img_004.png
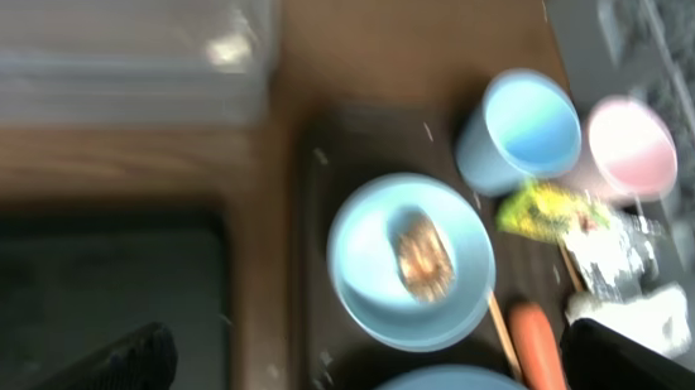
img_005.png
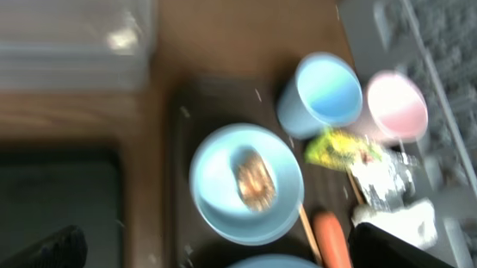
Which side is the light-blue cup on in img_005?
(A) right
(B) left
A
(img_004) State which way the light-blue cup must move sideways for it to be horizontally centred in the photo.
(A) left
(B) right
A
